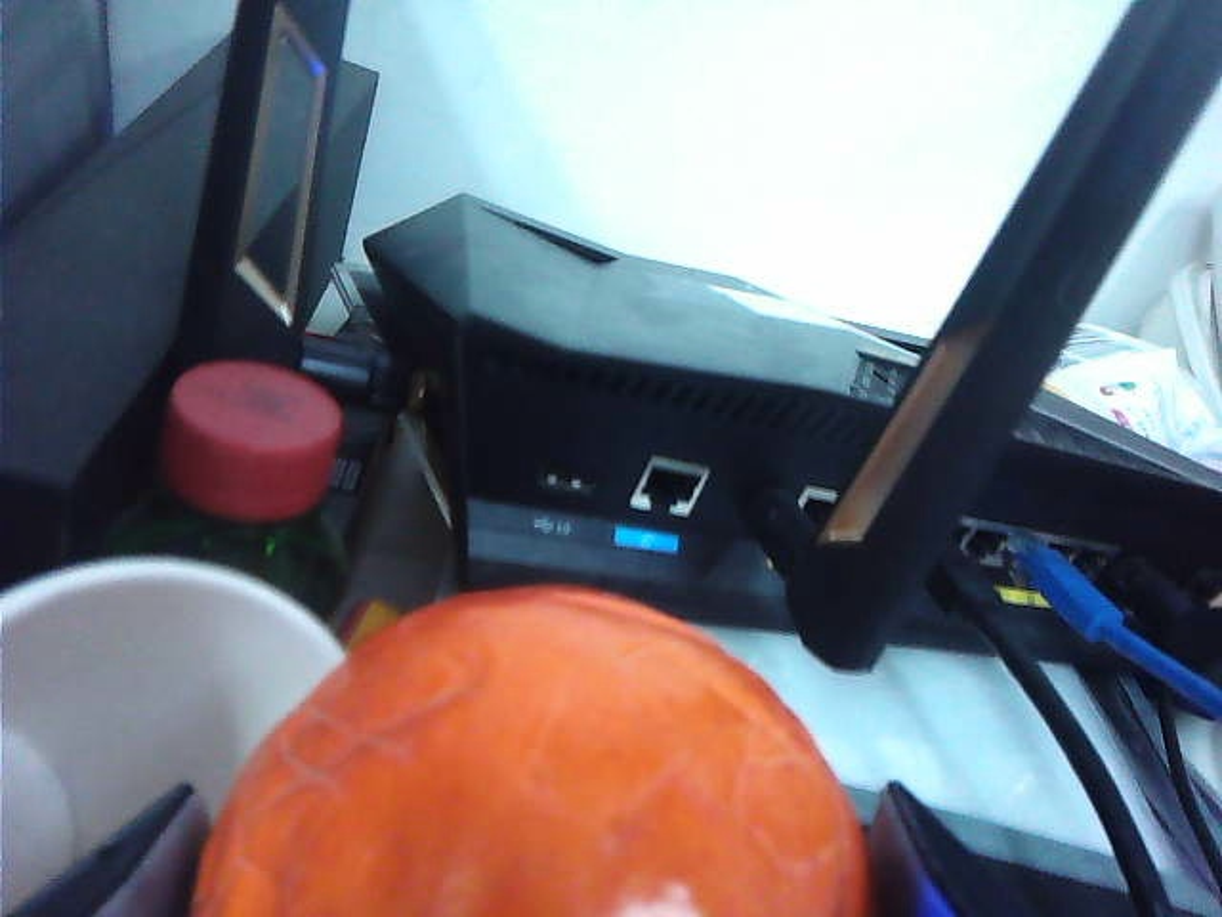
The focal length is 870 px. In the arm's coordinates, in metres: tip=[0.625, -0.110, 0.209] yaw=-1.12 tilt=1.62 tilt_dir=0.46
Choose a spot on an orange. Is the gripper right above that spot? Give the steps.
Orange: pixel (535, 765)
Spot straight below the gripper: (541, 793)
Gap right in the picture ≈ -0.003 m
Gap up in the picture ≈ -0.012 m, after correcting for the viewing angle (in raw pixels, the point is above the landing spot)
Picture right, in the arm's axes = (cos(yaw), sin(yaw)) = (cos(-1.12), sin(-1.12)) = (0.436, -0.900)
Picture up, in the arm's axes = (-sin(yaw), cos(yaw)) = (0.900, 0.436)
Move = gap right · picture right + gap up · picture up = -0.003 · (0.436, -0.900) + (-0.012) · (0.900, 0.436) = (-0.012, -0.003) m
Target = tip + move = (0.625, -0.110) + (-0.012, -0.003) = (0.613, -0.113) m
Length of the move = √((-0.012)² + (-0.003)²) = 0.012 m
Lined up (within 0.02 m)? 0.012 < 0.02, so yes
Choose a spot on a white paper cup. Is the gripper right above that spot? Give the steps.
White paper cup: pixel (115, 671)
Spot straight below the gripper: (541, 793)
Gap right in the picture ≈ -0.059 m
Gap up in the picture ≈ 0.024 m
Picture right, in the arm's axes = (cos(yaw), sin(yaw)) = (cos(-1.12), sin(-1.12)) = (0.436, -0.900)
Picture up, in the arm's axes = (-sin(yaw), cos(yaw)) = (0.900, 0.436)
Move = gap right · picture right + gap up · picture up = -0.059 · (0.436, -0.900) + 0.024 · (0.900, 0.436) = (-0.004, 0.064) m
Target = tip + move = (0.625, -0.110) + (-0.004, 0.064) = (0.621, -0.046) m
Length of the move = √((-0.004)² + 0.064²) = 0.064 m
Lined up (within 0.02 m)? 0.064 ≥ 0.02, so no
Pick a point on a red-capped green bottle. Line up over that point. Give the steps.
Red-capped green bottle: pixel (249, 449)
Spot straight below the gripper: (541, 793)
Gap right in the picture ≈ -0.055 m
Gap up in the picture ≈ 0.061 m
Picture right, in the arm's axes = (cos(yaw), sin(yaw)) = (cos(-1.12), sin(-1.12)) = (0.436, -0.900)
Picture up, in the arm's axes = (-sin(yaw), cos(yaw)) = (0.900, 0.436)
Move = gap right · picture right + gap up · picture up = -0.055 · (0.436, -0.900) + 0.061 · (0.900, 0.436) = (0.031, 0.076) m
Target = tip + move = (0.625, -0.110) + (0.031, 0.076) = (0.656, -0.034) m
Length of the move = √(0.031² + 0.076²) = 0.082 m
Lined up to begin with (within 0.02 m)? 0.082 ≥ 0.02, so no
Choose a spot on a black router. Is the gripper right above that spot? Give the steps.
Black router: pixel (650, 419)
Spot straight below the gripper: (541, 793)
Gap right in the picture ≈ 0.013 m
Gap up in the picture ≈ 0.098 m
Picture right, in the arm's axes = (cos(yaw), sin(yaw)) = (cos(-1.12), sin(-1.12)) = (0.436, -0.900)
Picture up, in the arm's axes = (-sin(yaw), cos(yaw)) = (0.900, 0.436)
Move = gap right · picture right + gap up · picture up = 0.013 · (0.436, -0.900) + 0.098 · (0.900, 0.436) = (0.094, 0.031) m
Target = tip + move = (0.625, -0.110) + (0.094, 0.031) = (0.719, -0.079) m
Length of the move = √(0.094² + 0.031²) = 0.099 m
Lined up (within 0.02 m)? 0.099 ≥ 0.02, so no
